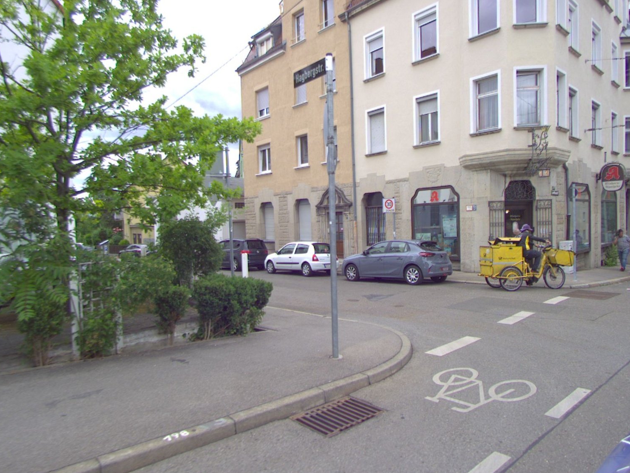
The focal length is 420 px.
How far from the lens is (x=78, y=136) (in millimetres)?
6259

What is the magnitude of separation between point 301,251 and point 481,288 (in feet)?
26.0

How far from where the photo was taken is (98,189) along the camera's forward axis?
6.32m

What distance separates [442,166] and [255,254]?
9666mm

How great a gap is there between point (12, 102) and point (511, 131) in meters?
14.1

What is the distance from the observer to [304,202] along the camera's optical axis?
23033 mm

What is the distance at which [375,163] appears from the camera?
1884 centimetres

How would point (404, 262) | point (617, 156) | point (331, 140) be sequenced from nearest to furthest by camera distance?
point (331, 140) < point (404, 262) < point (617, 156)

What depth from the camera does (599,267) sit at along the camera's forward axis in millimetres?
18031

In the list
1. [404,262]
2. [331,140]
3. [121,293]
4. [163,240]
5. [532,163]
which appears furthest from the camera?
[532,163]

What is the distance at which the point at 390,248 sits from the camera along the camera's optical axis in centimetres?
1413

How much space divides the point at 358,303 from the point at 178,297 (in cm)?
542

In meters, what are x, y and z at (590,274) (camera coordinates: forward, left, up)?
(14.98, -9.62, -1.26)

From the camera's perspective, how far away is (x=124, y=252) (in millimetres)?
4900

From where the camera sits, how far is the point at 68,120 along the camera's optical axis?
248 inches

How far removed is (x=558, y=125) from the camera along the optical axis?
14289 millimetres

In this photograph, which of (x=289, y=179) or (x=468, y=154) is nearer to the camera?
(x=468, y=154)

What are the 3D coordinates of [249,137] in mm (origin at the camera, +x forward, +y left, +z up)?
(6970, 1112, 1597)

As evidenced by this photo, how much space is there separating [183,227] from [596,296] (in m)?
9.81

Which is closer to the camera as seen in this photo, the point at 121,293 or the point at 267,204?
the point at 121,293

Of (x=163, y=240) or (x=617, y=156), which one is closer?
(x=163, y=240)

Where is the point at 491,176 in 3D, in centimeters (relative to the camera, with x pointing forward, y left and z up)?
(1514, -630, 205)

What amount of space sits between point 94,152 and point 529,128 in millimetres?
13295
